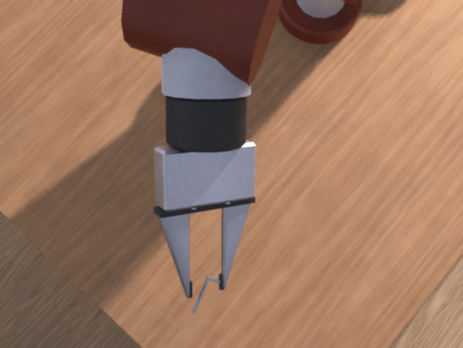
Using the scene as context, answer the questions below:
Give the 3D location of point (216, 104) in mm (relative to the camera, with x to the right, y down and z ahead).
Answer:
(-12, -55, 442)

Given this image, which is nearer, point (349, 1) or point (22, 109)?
point (349, 1)

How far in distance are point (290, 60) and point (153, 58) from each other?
21.2 cm

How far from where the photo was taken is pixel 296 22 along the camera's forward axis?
2.725ft

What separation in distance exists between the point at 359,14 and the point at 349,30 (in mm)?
27

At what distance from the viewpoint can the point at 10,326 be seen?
137.4 centimetres

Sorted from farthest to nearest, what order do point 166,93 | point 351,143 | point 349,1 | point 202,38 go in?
1. point 351,143
2. point 349,1
3. point 166,93
4. point 202,38

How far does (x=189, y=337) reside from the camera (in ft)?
2.480

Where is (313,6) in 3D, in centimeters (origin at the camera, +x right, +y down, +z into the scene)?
(12.1, -24.5, 80.8)

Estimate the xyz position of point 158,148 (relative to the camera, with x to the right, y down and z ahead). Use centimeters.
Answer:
(-6.2, -2.1, 46.8)

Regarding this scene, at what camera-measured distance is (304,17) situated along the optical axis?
2.733 feet

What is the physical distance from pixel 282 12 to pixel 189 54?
451mm

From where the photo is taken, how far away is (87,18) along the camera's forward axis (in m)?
0.874

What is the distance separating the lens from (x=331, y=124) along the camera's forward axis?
828mm

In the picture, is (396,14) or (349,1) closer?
(349,1)

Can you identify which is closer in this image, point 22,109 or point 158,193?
point 158,193

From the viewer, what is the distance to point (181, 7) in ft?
1.345

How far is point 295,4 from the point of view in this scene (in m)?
0.838

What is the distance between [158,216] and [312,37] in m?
0.476

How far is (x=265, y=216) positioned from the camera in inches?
31.32

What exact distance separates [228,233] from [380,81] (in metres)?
0.448

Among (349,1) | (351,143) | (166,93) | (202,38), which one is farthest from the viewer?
(351,143)

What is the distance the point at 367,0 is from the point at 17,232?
1.041m
